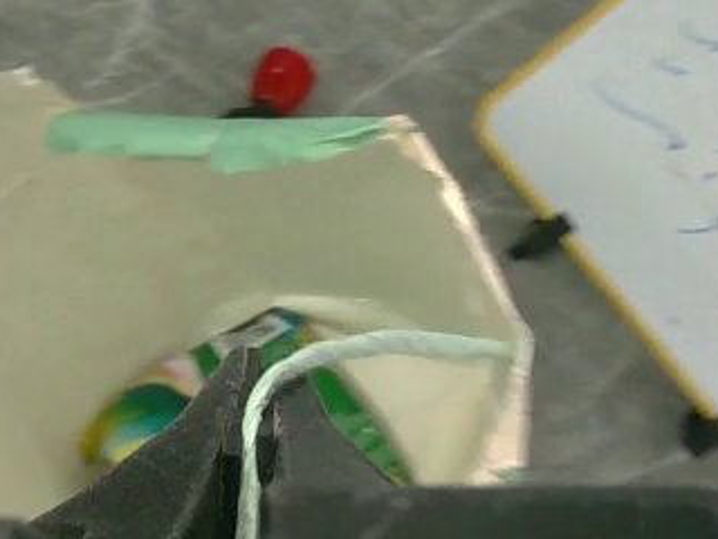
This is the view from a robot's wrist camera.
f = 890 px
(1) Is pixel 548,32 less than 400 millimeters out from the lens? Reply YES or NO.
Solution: NO.
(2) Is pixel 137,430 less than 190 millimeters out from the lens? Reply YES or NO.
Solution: NO.
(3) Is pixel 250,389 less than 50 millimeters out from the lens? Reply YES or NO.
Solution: NO.
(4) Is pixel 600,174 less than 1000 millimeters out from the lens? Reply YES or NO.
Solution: YES.
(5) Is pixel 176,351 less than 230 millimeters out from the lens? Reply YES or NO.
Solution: NO.
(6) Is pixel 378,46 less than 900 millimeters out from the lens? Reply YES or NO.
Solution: YES.
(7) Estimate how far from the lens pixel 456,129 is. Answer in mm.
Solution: 560 millimeters.
